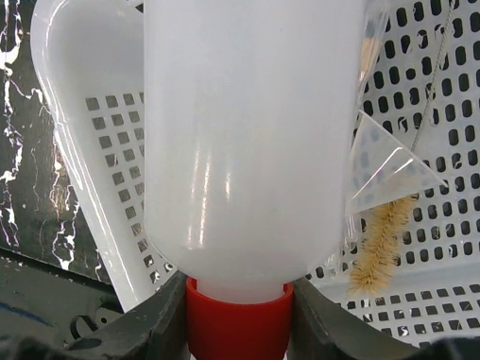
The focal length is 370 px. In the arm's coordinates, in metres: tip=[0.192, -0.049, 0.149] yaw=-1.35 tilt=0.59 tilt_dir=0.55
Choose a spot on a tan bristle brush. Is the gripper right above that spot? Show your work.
Tan bristle brush: at (383, 247)
Where the gripper would land: (280, 193)
Error right in the picture ≈ 0.074 m
Error up in the picture ≈ -0.029 m
Picture right, in the arm's axes = (cos(yaw), sin(yaw)) = (cos(-1.35), sin(-1.35)) = (0.219, -0.976)
Picture up, in the arm's axes = (-sin(yaw), cos(yaw)) = (0.976, 0.219)
Move = error right * picture right + error up * picture up = 0.074 * (0.219, -0.976) + (-0.029) * (0.976, 0.219) = (-0.012, -0.079) m
Target = tip + move = (0.192, -0.049) + (-0.012, -0.079) = (0.180, -0.128) m
Distance to move = sqrt((-0.012)^2 + (-0.079)^2) = 0.080 m
Lined up (within 0.02 m)? 0.080 >= 0.02, so no
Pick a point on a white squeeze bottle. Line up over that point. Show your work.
White squeeze bottle: at (241, 135)
Where the gripper would land: (280, 193)
Error right in the picture ≈ 0.014 m (measured in the arm's xy plane; from this camera angle, the point appears left of the landing spot)
Error up in the picture ≈ 0.058 m
Picture right, in the arm's axes = (cos(yaw), sin(yaw)) = (cos(-1.35), sin(-1.35)) = (0.219, -0.976)
Picture up, in the arm's axes = (-sin(yaw), cos(yaw)) = (0.976, 0.219)
Move = error right * picture right + error up * picture up = 0.014 * (0.219, -0.976) + 0.058 * (0.976, 0.219) = (0.060, -0.001) m
Target = tip + move = (0.192, -0.049) + (0.060, -0.001) = (0.252, -0.050) m
Distance to move = sqrt(0.060^2 + (-0.001)^2) = 0.060 m
Lined up before moving (within 0.02 m)? 0.060 >= 0.02, so no
